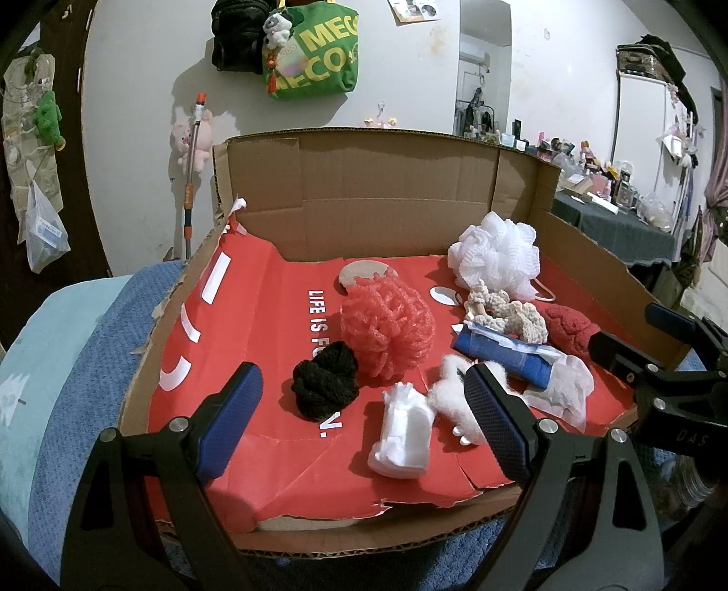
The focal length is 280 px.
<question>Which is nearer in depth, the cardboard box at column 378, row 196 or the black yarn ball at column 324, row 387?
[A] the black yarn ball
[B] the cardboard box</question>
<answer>A</answer>
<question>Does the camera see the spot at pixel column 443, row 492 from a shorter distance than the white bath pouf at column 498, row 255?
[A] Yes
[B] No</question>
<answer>A</answer>
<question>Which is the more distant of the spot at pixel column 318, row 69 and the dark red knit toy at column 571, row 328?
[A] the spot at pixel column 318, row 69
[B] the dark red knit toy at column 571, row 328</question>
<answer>A</answer>
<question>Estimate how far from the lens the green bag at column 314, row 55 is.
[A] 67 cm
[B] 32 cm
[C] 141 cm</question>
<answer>A</answer>
